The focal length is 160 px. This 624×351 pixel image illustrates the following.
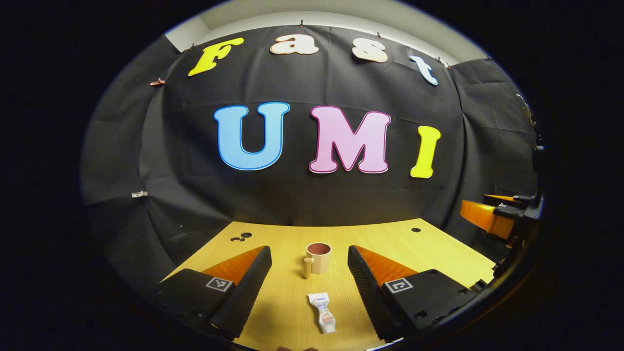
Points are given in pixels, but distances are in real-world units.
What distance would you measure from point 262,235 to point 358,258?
61.3 cm

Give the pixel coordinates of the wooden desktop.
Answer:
[429, 254]

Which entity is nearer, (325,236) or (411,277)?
(411,277)

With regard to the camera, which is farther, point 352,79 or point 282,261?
point 352,79

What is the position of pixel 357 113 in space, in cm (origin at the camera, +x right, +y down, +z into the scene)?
(19.3, -32.0, 58.5)

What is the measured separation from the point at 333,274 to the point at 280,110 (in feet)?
2.320

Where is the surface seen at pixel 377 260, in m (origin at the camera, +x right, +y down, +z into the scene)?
(0.056, 0.076, 0.108)

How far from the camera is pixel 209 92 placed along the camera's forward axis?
523mm

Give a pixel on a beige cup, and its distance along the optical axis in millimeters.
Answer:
[319, 257], 394 millimeters

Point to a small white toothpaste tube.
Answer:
[322, 312]

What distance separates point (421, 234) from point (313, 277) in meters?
0.572

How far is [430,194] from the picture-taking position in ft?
2.285

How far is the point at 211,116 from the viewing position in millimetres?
554

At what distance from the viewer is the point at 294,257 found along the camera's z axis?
49.5cm

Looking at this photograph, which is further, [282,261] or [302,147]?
[302,147]

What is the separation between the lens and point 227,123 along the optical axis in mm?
568

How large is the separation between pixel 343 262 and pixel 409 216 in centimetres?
52.1

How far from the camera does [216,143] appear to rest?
1.934 ft

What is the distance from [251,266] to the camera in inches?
3.88

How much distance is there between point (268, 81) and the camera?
54.3 cm
